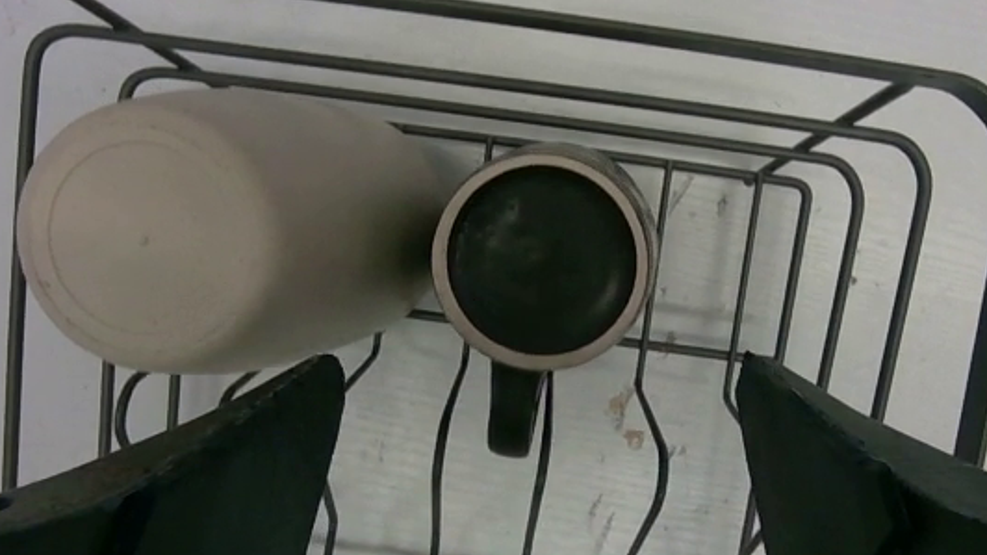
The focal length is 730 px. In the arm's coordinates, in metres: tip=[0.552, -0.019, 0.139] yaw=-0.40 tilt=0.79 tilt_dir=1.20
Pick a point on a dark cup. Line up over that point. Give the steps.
Dark cup: at (544, 258)
Spot straight below the gripper: (546, 374)
Error right in the image ≈ 0.001 m
Error up in the image ≈ 0.031 m
Image right, in the arm's axes = (cos(yaw), sin(yaw)) = (cos(-0.40), sin(-0.40)) = (0.921, -0.389)
Image up, in the arm's axes = (-sin(yaw), cos(yaw)) = (0.389, 0.921)
Move = error right * image right + error up * image up = 0.001 * (0.921, -0.389) + 0.031 * (0.389, 0.921) = (0.013, 0.028) m
Target = tip + move = (0.552, -0.019) + (0.013, 0.028) = (0.565, 0.009) m
Length of the move = sqrt(0.013^2 + 0.028^2) = 0.031 m
Lined up before the move (within 0.02 m)? 0.031 >= 0.02, so no
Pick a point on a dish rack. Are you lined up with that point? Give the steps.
Dish rack: at (433, 12)
Spot straight below the gripper: (546, 374)
Error right in the image ≈ -0.022 m
Error up in the image ≈ 0.082 m
Image right, in the arm's axes = (cos(yaw), sin(yaw)) = (cos(-0.40), sin(-0.40)) = (0.921, -0.389)
Image up, in the arm's axes = (-sin(yaw), cos(yaw)) = (0.389, 0.921)
Move = error right * image right + error up * image up = -0.022 * (0.921, -0.389) + 0.082 * (0.389, 0.921) = (0.012, 0.084) m
Target = tip + move = (0.552, -0.019) + (0.012, 0.084) = (0.564, 0.065) m
Length of the move = sqrt(0.012^2 + 0.084^2) = 0.085 m
Lined up (within 0.02 m)? 0.085 >= 0.02, so no
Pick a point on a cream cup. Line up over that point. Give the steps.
Cream cup: at (210, 231)
Spot straight below the gripper: (546, 374)
Error right in the image ≈ -0.062 m
Error up in the image ≈ 0.036 m
Image right, in the arm's axes = (cos(yaw), sin(yaw)) = (cos(-0.40), sin(-0.40)) = (0.921, -0.389)
Image up, in the arm's axes = (-sin(yaw), cos(yaw)) = (0.389, 0.921)
Move = error right * image right + error up * image up = -0.062 * (0.921, -0.389) + 0.036 * (0.389, 0.921) = (-0.043, 0.057) m
Target = tip + move = (0.552, -0.019) + (-0.043, 0.057) = (0.509, 0.038) m
Length of the move = sqrt((-0.043)^2 + 0.057^2) = 0.071 m
Lined up before the move (within 0.02 m)? 0.071 >= 0.02, so no
